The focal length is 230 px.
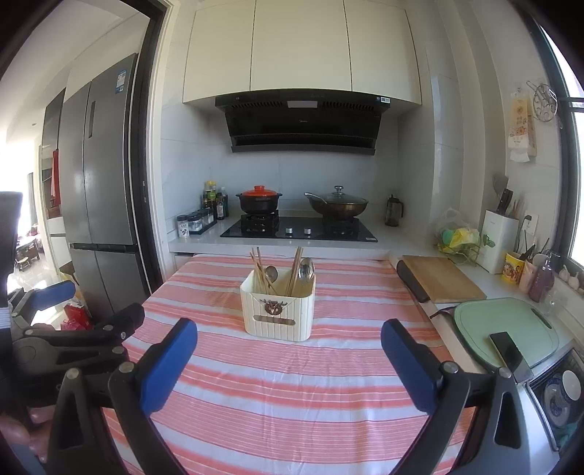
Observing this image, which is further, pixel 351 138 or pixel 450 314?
pixel 351 138

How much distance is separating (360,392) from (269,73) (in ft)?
4.143

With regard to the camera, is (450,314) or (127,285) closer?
(450,314)

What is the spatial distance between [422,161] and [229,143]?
1177 mm

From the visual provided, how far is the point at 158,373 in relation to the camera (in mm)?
71

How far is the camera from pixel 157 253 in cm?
93.3

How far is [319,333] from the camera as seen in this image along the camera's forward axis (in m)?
0.520

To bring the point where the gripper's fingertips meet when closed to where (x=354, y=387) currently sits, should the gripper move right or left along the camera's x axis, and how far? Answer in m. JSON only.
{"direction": "right", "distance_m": 0.127}

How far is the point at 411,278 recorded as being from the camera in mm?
662

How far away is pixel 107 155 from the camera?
784 millimetres

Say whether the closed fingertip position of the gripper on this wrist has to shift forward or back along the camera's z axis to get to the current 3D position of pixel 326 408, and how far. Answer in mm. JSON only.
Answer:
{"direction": "forward", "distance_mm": 197}

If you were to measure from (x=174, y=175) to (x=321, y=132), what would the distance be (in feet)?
2.742

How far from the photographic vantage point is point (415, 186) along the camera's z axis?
1036 mm

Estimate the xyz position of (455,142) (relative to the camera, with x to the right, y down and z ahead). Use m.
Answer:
(0.811, -0.534, 0.761)

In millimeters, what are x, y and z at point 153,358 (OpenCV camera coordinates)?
(-58, 45, 75)

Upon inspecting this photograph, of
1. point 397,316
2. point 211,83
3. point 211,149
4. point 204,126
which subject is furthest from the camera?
point 211,149

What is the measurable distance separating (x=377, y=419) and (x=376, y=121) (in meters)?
1.313

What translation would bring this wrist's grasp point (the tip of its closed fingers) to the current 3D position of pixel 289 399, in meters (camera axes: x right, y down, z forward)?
(0.001, 0.231, 0.217)

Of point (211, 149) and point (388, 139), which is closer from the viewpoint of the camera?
point (388, 139)

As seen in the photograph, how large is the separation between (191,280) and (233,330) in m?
0.319

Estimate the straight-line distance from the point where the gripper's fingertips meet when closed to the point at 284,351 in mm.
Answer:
382

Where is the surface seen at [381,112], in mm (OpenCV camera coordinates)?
(503, -756, 962)

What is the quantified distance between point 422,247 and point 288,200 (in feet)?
2.871

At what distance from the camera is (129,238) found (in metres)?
0.933

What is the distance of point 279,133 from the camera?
46.05 inches

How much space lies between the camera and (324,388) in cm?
36.9

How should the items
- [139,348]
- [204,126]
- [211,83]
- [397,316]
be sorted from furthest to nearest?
1. [204,126]
2. [211,83]
3. [397,316]
4. [139,348]
